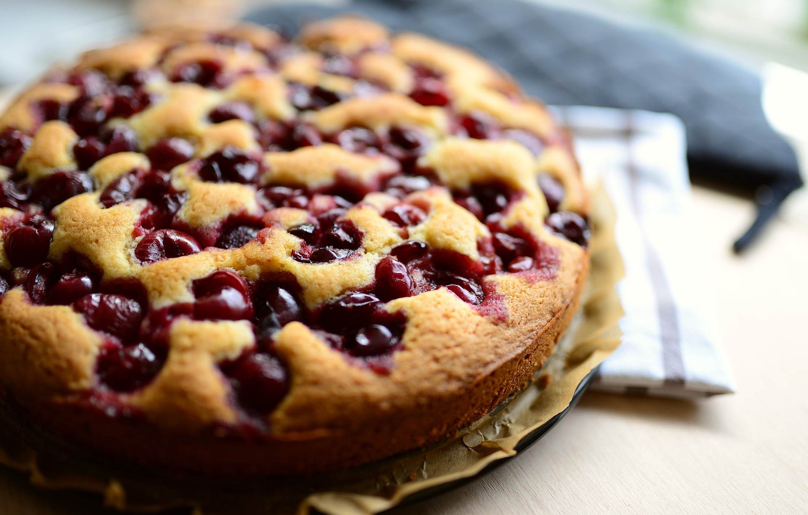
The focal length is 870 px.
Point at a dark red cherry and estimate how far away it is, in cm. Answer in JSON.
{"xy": [111, 314], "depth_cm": 26.8}
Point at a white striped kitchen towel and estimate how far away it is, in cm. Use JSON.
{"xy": [653, 254], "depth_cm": 36.2}
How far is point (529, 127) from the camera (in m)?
0.369
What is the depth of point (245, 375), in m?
0.257
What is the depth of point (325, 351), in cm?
26.3
